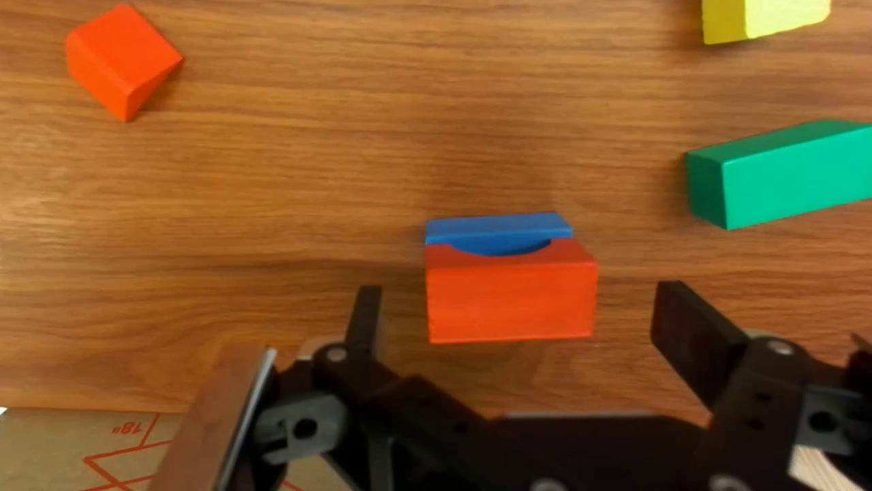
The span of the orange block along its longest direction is 6.0 cm.
